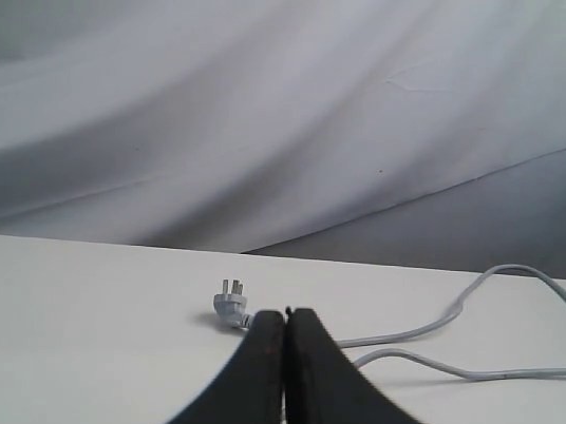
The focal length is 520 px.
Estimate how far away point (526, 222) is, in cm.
98.8
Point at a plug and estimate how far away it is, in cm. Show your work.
Pixel: (230, 305)
Edges: (216, 310), (246, 301)
Apparent size = sqrt((246 - 216)^2 + (310 - 301)^2) = 31 px
True size ≈ 3.3 cm
Depth = focal length * true size / apparent size = 520 * 3.3 / 31 = 55.4 cm
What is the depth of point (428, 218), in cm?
97.0
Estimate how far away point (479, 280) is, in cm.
69.2
